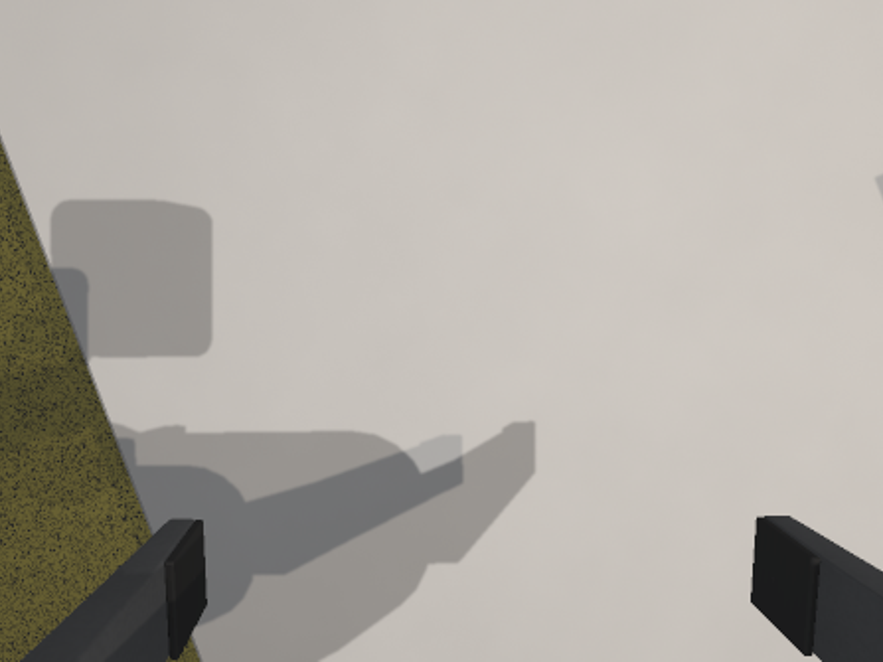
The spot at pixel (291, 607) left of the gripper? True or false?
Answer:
True
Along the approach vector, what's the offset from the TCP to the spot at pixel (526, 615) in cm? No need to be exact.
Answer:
9
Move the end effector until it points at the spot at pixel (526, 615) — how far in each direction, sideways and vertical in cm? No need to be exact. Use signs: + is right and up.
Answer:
3, -8
